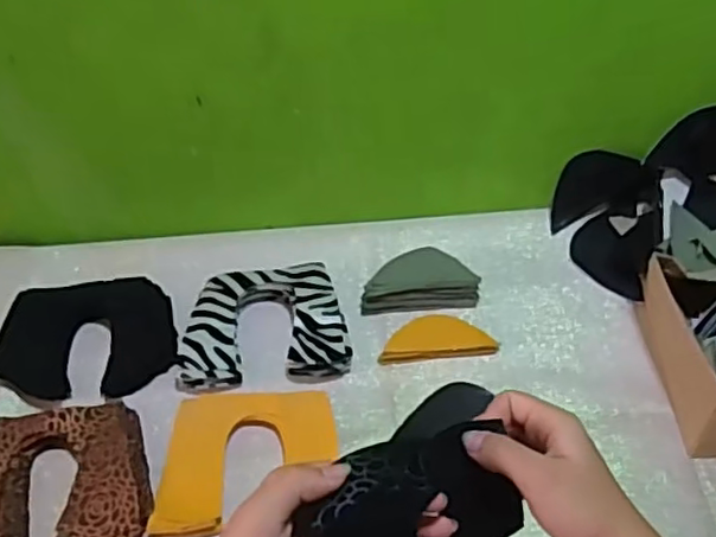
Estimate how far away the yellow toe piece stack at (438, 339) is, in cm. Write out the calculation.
Edge pixels: (379, 357), (499, 346)
Real size: about 11.8 cm
Apparent size = sqrt((499 - 379)^2 + (357 - 346)^2) = 121 px
Focal length: about 750 px
Depth = focal length * real size / apparent size = 750 * 11.8 / 121 = 73.1 cm
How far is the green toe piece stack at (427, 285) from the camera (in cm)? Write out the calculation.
Edge pixels: (363, 290), (480, 281)
Real size: about 12.0 cm
Apparent size = sqrt((480 - 363)^2 + (290 - 281)^2) = 117 px
Depth = focal length * real size / apparent size = 750 * 12.0 / 117 = 76.9 cm
